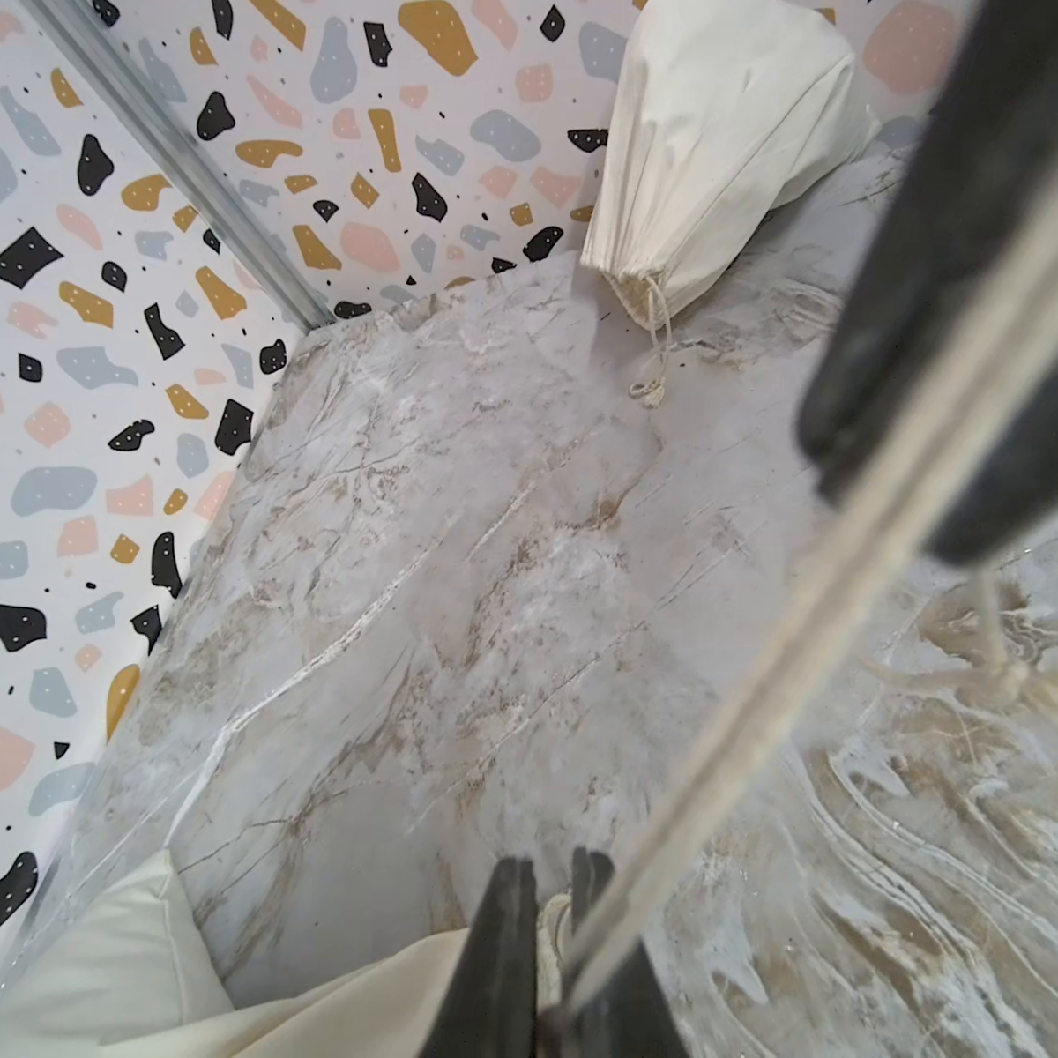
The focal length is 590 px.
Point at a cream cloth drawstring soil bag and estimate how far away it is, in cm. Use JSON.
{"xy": [739, 108], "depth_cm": 37.1}
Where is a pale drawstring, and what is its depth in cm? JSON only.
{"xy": [651, 391], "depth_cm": 39.7}
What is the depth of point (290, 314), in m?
0.669
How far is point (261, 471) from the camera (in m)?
0.533
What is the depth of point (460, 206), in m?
0.556
